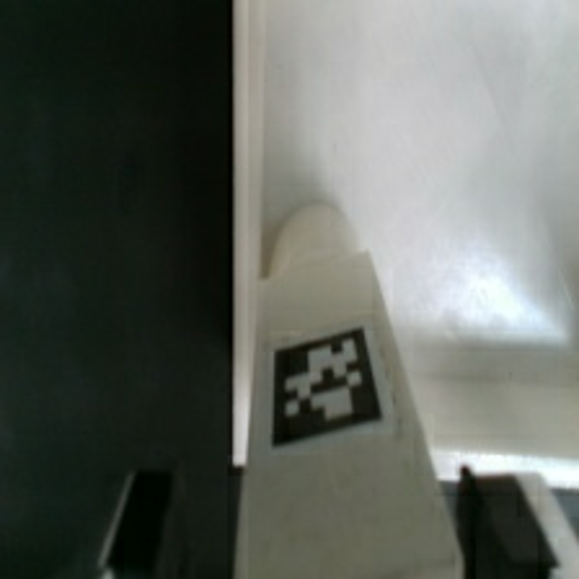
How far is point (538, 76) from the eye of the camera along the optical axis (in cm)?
13.1

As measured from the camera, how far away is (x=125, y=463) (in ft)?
0.540

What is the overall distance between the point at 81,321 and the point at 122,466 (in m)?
0.038

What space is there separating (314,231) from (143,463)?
8.8 centimetres

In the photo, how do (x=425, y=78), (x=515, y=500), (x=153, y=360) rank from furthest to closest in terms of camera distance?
(x=153, y=360)
(x=425, y=78)
(x=515, y=500)

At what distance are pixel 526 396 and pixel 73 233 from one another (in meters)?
0.165

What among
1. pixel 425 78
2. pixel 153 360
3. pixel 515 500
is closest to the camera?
pixel 515 500

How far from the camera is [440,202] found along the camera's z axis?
0.140 metres

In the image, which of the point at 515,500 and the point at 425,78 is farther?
the point at 425,78

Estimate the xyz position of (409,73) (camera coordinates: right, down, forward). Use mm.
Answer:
(37, -38, 131)

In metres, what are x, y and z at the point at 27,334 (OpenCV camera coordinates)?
(-0.098, 0.010, 0.151)

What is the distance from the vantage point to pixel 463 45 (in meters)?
0.129

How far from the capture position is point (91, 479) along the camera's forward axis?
166 mm

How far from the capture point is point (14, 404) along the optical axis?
0.518 feet

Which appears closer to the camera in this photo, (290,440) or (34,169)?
(290,440)

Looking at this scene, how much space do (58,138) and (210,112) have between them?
0.167ft

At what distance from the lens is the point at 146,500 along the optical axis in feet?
0.254

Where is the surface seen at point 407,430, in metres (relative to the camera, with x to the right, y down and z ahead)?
(0.020, 0.015, 0.073)

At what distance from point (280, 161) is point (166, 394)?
0.222ft

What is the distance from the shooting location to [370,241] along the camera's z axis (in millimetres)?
143

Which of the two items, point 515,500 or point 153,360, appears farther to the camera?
point 153,360

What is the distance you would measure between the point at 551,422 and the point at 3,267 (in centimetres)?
19.6

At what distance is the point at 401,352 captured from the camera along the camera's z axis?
15.4 cm
